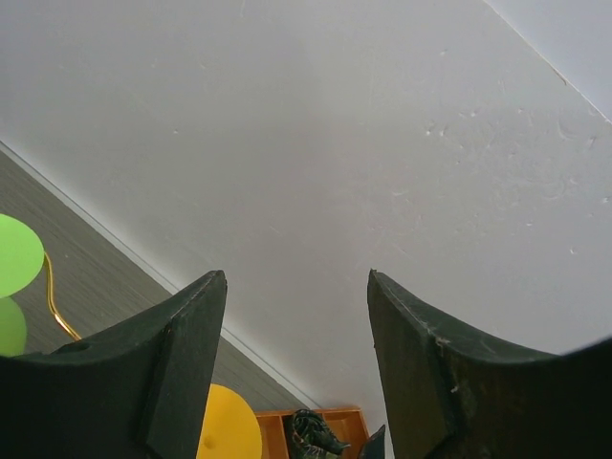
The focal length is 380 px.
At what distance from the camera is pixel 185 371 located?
0.332ft

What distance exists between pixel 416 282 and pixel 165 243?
0.403m

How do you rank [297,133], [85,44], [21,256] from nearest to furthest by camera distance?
[21,256] → [297,133] → [85,44]

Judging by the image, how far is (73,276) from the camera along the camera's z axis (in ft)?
1.803

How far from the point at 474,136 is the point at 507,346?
0.391m

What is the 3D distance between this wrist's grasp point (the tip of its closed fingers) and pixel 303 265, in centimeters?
40.9

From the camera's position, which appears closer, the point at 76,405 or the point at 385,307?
the point at 76,405

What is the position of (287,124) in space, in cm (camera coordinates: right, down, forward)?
(-1.7, -13.8, 47.4)

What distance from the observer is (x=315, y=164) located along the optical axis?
0.485m

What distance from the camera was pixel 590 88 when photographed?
36.3 cm

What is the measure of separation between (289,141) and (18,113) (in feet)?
1.529

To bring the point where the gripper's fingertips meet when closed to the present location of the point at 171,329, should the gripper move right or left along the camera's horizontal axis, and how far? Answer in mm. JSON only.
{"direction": "left", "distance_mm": 29}

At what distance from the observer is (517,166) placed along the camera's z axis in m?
0.411

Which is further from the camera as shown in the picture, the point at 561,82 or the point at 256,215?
the point at 256,215

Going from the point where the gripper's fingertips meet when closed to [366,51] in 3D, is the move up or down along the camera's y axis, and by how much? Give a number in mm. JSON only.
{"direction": "up", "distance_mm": 219}

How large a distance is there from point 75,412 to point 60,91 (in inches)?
25.45

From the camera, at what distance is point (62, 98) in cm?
56.4

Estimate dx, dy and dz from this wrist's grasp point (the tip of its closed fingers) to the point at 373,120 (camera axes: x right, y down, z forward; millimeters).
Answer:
(87, -150, 291)

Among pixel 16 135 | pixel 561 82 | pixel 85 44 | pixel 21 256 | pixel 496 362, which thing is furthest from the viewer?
pixel 16 135

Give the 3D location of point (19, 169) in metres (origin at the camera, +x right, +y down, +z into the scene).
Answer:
(-0.461, -0.105, 0.609)

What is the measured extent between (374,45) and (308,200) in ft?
0.666

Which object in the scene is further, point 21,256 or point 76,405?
point 21,256

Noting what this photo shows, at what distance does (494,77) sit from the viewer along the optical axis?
38.4 cm

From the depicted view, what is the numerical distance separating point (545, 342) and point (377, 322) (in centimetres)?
47.6

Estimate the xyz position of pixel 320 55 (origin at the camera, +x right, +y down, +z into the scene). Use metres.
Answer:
(0.023, -0.204, 0.428)

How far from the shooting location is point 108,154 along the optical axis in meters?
0.582

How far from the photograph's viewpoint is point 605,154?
1.249ft
